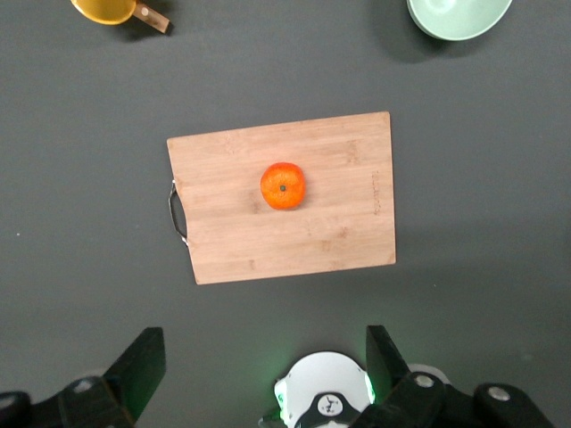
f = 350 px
<question>In gripper terms, how much left/right and up/down until the tool tip points at the orange? Answer in a sentence.</question>
<answer>Go 0 cm right and 8 cm up.</answer>
<question>Report the distance the orange lies ahead of the fingertips along the gripper's heading. Answer in a sentence.</question>
<answer>I'd say 32 cm.</answer>
